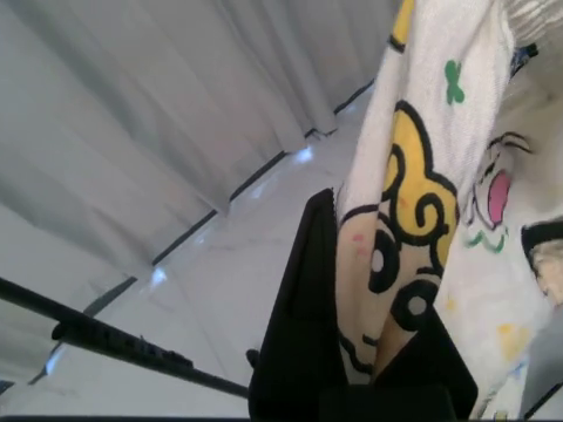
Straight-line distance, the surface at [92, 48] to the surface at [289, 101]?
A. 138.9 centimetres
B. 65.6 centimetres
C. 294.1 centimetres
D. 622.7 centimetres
B
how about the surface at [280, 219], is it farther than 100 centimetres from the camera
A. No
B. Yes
B
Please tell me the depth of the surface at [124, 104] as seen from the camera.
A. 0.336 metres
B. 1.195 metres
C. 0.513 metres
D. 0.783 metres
B
